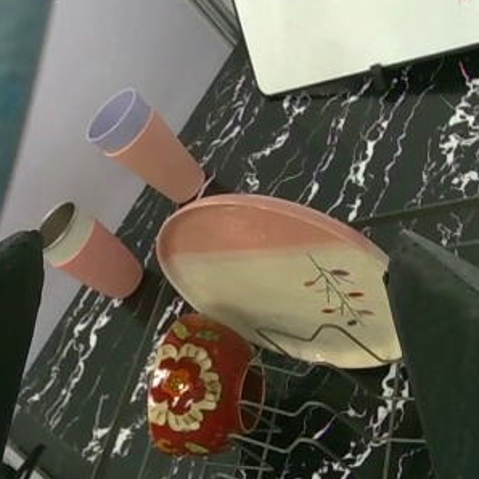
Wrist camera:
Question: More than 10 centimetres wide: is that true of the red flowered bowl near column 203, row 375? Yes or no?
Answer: No.

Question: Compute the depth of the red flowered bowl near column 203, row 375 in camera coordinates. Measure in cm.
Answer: That's 47.7 centimetres.

